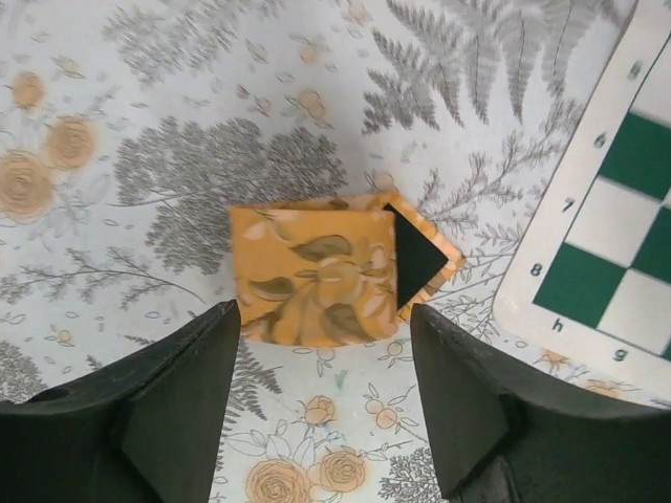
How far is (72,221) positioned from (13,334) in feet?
0.272

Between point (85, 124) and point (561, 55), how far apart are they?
0.864 feet

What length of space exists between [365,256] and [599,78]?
15.8 cm

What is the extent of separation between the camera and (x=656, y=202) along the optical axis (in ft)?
0.777

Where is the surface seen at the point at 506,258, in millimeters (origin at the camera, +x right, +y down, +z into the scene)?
(93, 4, 247)

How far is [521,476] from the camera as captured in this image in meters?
0.064

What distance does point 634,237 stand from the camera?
0.239 m

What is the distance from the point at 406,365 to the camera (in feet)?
0.841

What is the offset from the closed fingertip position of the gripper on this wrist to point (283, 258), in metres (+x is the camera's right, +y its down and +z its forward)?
(-0.018, -0.017, 0.048)

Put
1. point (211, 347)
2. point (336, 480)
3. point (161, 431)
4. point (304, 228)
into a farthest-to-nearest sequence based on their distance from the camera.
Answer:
point (336, 480), point (304, 228), point (211, 347), point (161, 431)

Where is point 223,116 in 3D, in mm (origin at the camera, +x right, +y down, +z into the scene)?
(-62, -75, 250)

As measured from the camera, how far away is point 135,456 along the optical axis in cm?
7.1

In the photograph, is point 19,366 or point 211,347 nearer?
point 211,347

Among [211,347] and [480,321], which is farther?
[480,321]

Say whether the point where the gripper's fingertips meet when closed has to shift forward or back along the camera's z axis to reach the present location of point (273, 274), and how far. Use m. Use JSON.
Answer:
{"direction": "forward", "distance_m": 0.050}

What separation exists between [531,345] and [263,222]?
16.2 centimetres

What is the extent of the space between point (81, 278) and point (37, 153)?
7.7 centimetres

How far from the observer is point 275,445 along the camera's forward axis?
0.267m

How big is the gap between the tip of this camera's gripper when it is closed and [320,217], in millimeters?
56

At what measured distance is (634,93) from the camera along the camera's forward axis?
232 millimetres

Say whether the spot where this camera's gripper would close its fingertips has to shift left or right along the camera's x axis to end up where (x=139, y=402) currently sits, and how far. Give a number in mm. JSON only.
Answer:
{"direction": "left", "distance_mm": 27}

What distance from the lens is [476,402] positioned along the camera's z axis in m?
0.083

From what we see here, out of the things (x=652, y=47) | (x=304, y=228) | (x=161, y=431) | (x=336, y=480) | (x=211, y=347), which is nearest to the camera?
(x=161, y=431)

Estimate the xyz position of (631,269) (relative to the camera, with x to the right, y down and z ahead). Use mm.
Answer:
(158, 10, 241)

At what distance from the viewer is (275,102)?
9.73 inches

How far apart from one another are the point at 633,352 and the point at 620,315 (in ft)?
0.072

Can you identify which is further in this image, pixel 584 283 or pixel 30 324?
pixel 30 324
